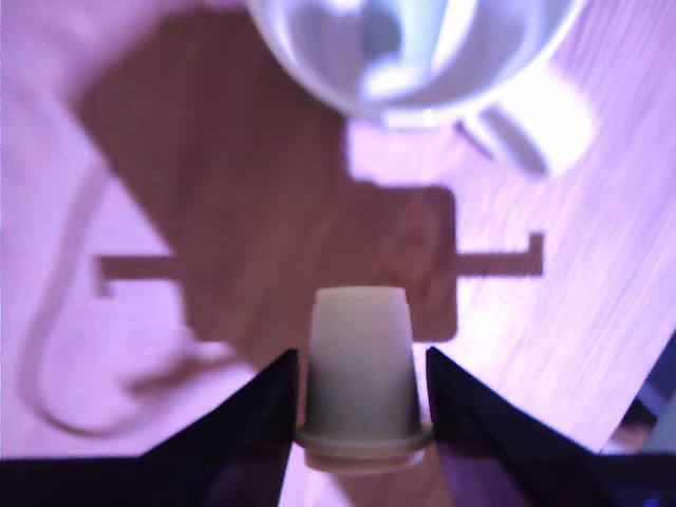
The surface at column 657, row 251: how much farther than the pale grey-teal capsule seen at column 359, row 374?
A) 17.4 cm
B) 8.2 cm
B
Range to the surface at column 465, row 198?
A) 6.6 cm
B) 13.5 cm
C) 9.5 cm
D) 19.3 cm
D
Any idea how far the surface at column 657, row 251 is from the pale grey-teal capsule seen at column 359, row 374?
A) 60.5 cm
B) 15.0 cm
C) 30.1 cm
B
depth check: the surface at column 332, row 313 vs the surface at column 136, row 179, which is farther
A) the surface at column 332, row 313
B) the surface at column 136, row 179
B
How far back from the lens is the surface at column 306, row 199?
A) 49.0 cm
B) 19.7 cm
C) 31.1 cm
D) 12.5 cm
B
